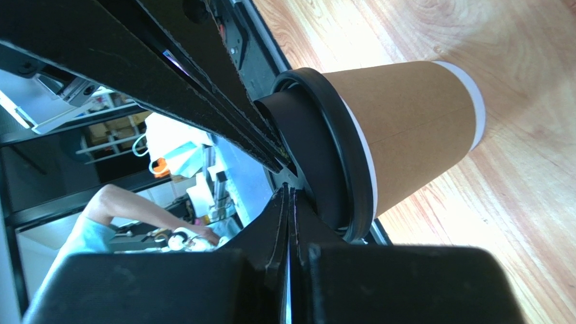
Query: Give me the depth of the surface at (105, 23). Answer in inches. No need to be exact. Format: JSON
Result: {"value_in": 3}
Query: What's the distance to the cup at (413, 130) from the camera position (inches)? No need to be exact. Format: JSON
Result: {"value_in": 5}
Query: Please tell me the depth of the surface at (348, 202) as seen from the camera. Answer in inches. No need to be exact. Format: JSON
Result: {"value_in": 5}
